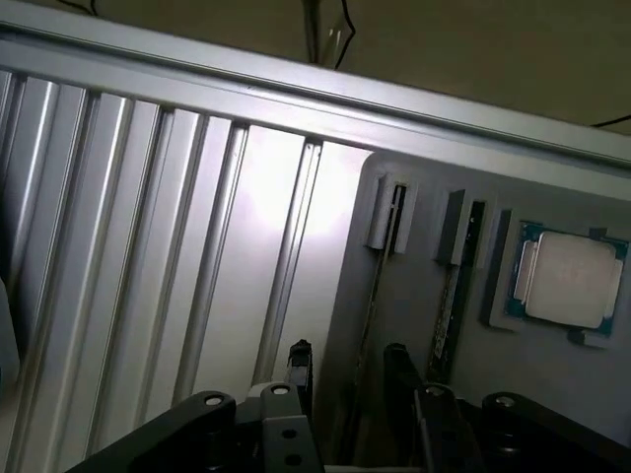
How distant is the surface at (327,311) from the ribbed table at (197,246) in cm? 8cm
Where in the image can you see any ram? (373,305)
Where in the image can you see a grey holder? (414,296)
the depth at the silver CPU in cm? 18cm
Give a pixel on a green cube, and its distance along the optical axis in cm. I can't answer that: there isn't a green cube in the photo.
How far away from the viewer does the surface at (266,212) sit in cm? 20cm
